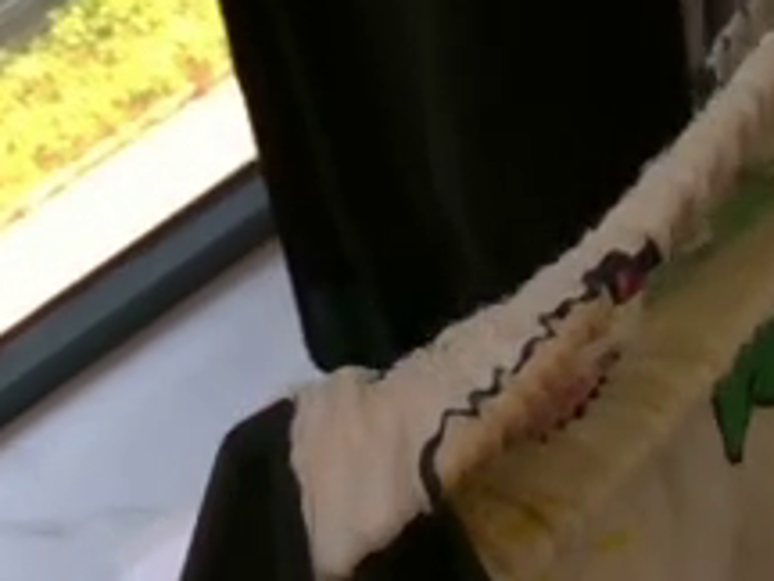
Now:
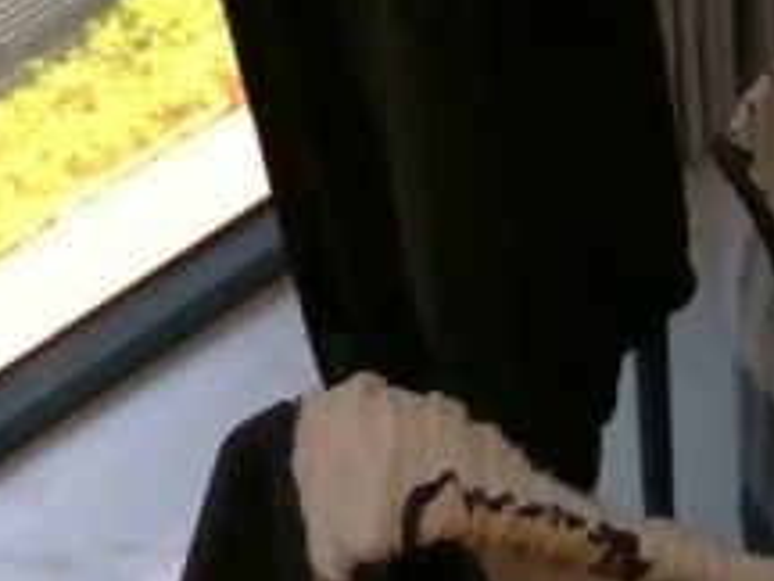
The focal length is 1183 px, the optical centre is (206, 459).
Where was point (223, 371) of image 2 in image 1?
[212, 337]
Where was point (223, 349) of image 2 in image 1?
[210, 316]
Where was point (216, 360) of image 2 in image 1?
[204, 327]
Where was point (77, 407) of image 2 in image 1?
[66, 376]
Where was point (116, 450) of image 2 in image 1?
[107, 416]
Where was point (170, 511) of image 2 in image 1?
[164, 473]
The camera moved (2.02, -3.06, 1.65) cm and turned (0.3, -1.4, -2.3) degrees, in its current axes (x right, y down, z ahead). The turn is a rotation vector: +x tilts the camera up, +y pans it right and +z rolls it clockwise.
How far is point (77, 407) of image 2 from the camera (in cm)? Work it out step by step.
Same point in image 1: (66, 376)
Lens distortion: small
Corrected for the turn = (66, 376) rotated by (-0.3, 1.4, 2.3) degrees = (99, 377)
Parallax in y = 377 − 407 = -30 px
Pixels from centre = 377 − 459 = -82 px
Depth = (focal length × move down − pixels from centre × move ahead) ÷ parallax = (1183 × (-3.06) − (-82) × 1.65) ÷ (-30) = (-3619.98 − (-135.3)) ÷ (-30) = -3484.68 ÷ (-30) = 116.2 cm
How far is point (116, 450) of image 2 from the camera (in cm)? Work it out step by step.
Same point in image 1: (107, 416)
Lens distortion: small
Corrected for the turn = (107, 416) rotated by (-0.3, 1.4, 2.3) degrees = (138, 419)
Parallax in y = 419 − 450 = -31 px
Pixels from centre = 419 − 459 = -40 px
Depth = (focal length × move down − pixels from centre × move ahead) ÷ parallax = (1183 × (-3.06) − (-40) × 1.65) ÷ (-31) = (-3619.98 − (-66)) ÷ (-31) = -3553.98 ÷ (-31) = 114.6 cm
